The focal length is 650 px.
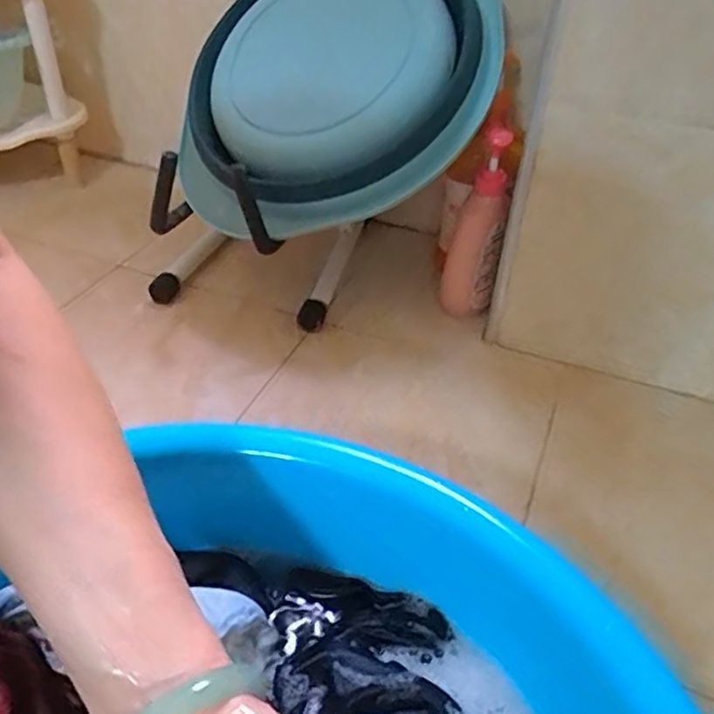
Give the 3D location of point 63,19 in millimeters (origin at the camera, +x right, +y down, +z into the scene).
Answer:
(-475, -546, 1050)

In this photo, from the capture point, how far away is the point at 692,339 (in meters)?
0.70

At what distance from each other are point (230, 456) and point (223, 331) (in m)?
0.41

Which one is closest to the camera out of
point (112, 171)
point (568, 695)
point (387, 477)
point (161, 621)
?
point (161, 621)

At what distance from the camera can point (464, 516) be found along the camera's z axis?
37.6cm

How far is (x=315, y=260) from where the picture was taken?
0.88 metres

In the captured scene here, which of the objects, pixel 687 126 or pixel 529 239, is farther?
pixel 529 239

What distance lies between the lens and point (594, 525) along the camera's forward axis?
1.966 feet

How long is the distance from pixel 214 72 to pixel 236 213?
7.17 inches

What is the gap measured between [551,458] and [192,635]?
0.47 metres

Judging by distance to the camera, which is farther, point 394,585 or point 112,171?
point 112,171

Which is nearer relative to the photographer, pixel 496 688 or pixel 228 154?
pixel 496 688

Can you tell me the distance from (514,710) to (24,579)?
26.1cm

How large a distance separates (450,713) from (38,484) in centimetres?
25.1

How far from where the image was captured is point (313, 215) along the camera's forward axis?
0.69m

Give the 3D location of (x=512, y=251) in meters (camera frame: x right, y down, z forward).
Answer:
(0.175, -0.118, 0.728)

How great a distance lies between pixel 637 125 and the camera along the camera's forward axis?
1.858 feet

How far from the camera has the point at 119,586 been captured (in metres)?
0.27

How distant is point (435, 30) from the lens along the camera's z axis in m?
0.67

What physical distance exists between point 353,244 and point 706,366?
47.2 cm

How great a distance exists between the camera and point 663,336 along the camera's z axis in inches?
27.90

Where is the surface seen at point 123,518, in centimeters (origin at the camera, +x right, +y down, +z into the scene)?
(-10.0, 6.9, 27.7)

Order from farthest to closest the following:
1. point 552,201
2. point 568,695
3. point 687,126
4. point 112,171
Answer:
point 112,171, point 552,201, point 687,126, point 568,695
